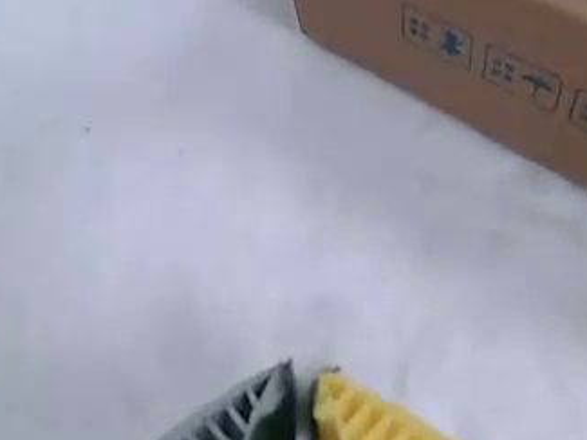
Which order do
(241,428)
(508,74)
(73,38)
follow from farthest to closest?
(73,38), (508,74), (241,428)

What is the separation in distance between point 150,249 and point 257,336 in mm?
34

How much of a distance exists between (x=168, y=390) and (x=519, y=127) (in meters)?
0.097

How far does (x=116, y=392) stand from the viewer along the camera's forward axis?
175 mm

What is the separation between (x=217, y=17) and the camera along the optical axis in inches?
8.82

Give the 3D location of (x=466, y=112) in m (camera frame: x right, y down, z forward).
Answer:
(0.041, -0.025, 0.191)

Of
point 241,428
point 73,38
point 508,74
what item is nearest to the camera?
point 241,428

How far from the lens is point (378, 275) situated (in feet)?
0.598

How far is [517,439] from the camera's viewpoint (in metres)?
0.162

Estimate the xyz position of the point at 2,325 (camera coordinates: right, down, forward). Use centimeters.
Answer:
(-6.4, 2.3, 18.6)

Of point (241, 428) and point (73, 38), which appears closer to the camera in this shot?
point (241, 428)

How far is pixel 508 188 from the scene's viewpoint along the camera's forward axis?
0.189m

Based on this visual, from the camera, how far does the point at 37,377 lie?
7.04 inches

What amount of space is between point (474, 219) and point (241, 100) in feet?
0.220

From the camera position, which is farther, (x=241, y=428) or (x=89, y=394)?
(x=89, y=394)

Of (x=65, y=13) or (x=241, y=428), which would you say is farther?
(x=65, y=13)

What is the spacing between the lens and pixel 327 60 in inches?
8.39

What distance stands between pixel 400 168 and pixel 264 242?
0.122ft

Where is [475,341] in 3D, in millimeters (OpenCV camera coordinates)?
(39, 26, 172)

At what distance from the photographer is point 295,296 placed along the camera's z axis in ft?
0.596

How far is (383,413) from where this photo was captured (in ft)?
0.385

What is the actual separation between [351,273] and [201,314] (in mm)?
34

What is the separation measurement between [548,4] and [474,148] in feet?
0.169
